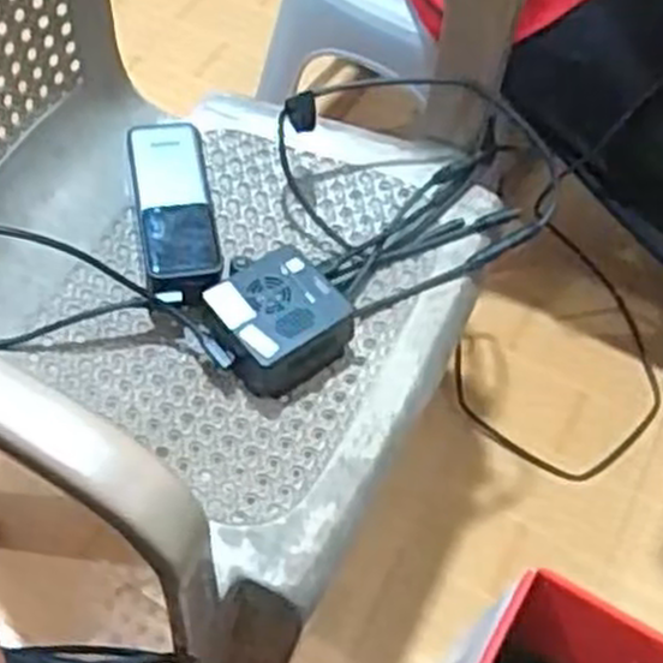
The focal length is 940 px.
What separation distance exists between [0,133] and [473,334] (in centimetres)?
57.4

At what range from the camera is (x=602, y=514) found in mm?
969

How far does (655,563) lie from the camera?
3.113 feet

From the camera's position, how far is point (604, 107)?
849 millimetres

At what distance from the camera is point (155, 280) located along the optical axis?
0.633 meters

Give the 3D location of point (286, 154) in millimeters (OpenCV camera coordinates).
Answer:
(-37, -140, 738)

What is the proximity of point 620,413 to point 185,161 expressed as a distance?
1.864 feet

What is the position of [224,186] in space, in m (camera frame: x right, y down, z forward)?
(-0.087, -0.115, 0.737)

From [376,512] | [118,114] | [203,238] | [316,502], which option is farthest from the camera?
[376,512]

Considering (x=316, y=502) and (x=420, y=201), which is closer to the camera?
(x=316, y=502)

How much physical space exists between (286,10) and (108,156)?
291mm

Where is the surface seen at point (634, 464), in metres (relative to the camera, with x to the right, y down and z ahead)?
(0.297, 0.130, 1.001)

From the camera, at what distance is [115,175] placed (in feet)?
2.348

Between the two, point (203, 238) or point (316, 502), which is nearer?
point (316, 502)

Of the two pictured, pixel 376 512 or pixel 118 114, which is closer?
pixel 118 114

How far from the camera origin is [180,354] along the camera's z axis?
649 millimetres

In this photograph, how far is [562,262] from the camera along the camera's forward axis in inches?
44.05

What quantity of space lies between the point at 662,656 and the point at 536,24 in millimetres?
492

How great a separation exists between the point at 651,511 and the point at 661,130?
1.218 feet

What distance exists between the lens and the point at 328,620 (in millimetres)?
881

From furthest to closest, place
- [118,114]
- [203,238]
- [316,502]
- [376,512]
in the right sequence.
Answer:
1. [376,512]
2. [118,114]
3. [203,238]
4. [316,502]

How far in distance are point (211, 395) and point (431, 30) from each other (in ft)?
1.351

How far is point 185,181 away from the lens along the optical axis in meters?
0.659
